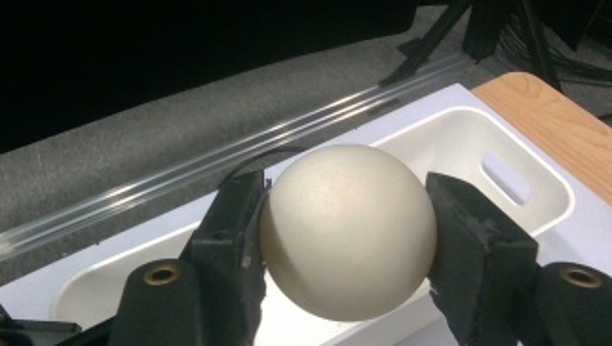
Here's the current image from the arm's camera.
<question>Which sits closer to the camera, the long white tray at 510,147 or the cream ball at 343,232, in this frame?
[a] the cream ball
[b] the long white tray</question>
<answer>[a]</answer>
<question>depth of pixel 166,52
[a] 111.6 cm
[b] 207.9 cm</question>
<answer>[a]</answer>
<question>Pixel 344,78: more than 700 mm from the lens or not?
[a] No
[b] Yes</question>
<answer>[b]</answer>
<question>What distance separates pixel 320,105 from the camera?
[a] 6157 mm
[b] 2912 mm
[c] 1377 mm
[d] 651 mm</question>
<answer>[c]</answer>
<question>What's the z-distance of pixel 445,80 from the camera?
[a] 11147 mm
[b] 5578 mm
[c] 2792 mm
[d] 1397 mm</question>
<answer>[d]</answer>
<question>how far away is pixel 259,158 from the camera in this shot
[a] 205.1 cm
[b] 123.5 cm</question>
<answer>[b]</answer>
